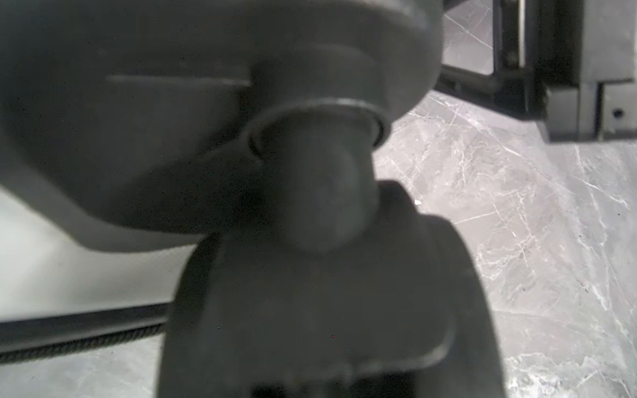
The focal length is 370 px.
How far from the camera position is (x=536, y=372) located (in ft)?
1.00

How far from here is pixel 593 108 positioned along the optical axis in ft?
0.34

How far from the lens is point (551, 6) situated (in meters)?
0.11

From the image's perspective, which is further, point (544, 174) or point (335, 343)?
point (544, 174)

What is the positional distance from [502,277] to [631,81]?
0.808 feet

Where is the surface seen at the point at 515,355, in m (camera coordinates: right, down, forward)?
(0.162, 0.118, 0.304)

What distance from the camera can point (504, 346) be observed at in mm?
303

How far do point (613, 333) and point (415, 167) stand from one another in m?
0.24

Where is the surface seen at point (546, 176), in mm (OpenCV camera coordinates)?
(228, -22, 349)

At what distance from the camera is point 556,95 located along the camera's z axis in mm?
107

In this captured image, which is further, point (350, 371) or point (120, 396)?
point (120, 396)

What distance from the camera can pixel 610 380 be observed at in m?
0.32

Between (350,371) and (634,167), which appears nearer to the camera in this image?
(350,371)

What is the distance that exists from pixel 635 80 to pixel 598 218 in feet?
1.07

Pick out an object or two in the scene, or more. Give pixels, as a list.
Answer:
- black caster wheel [325,321]

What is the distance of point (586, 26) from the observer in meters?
0.09

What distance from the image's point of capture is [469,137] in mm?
333

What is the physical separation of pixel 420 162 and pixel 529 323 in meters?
0.16
